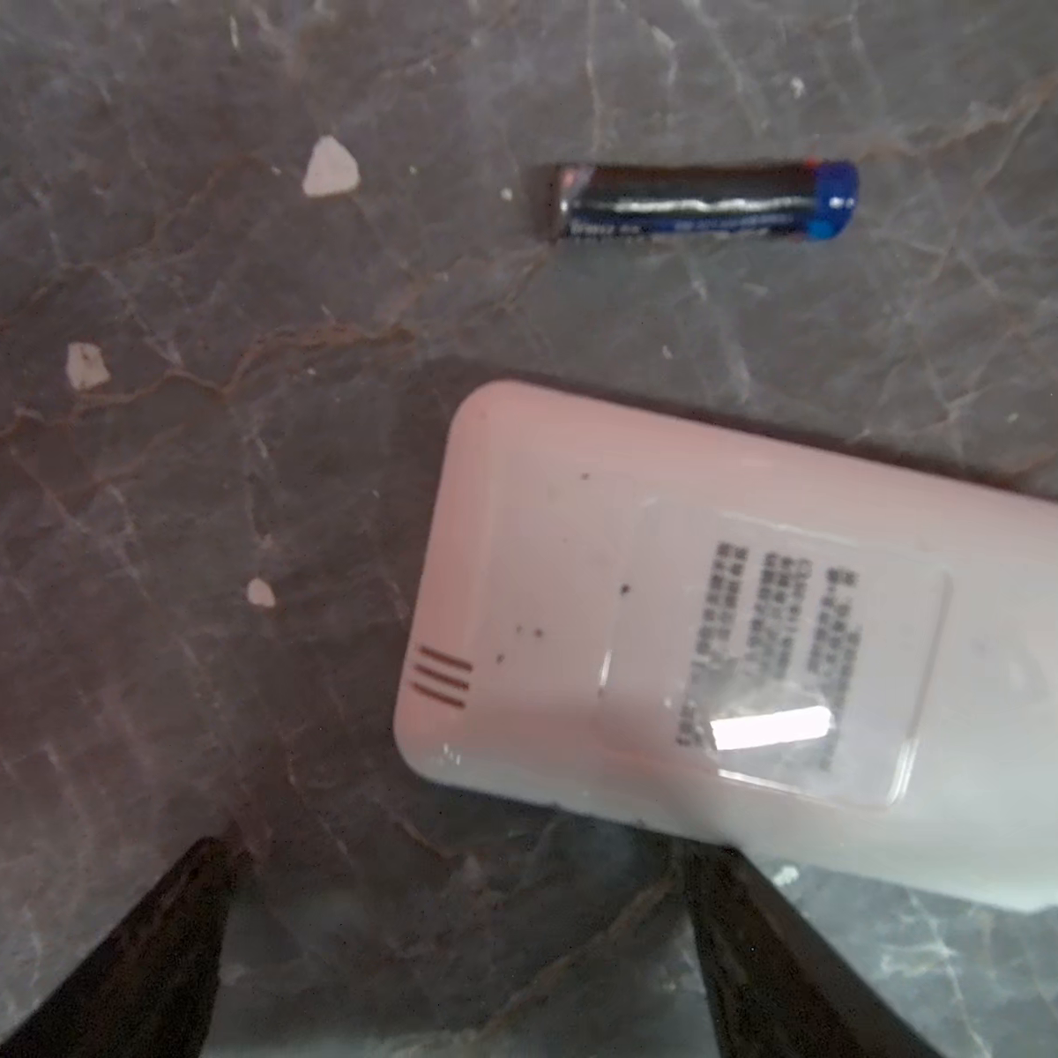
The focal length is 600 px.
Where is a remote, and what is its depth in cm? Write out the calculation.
Pixel: (808, 659)
Edge pixels: (811, 865), (901, 468)
Apparent size = sqrt((901 - 811)^2 + (865 - 468)^2) = 407 px
Real size ≈ 5.3 cm
Depth = focal length * real size / apparent size = 600 * 5.3 / 407 = 7.8 cm
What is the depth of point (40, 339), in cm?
9.5
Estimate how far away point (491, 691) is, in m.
0.079
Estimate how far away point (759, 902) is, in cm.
7.6
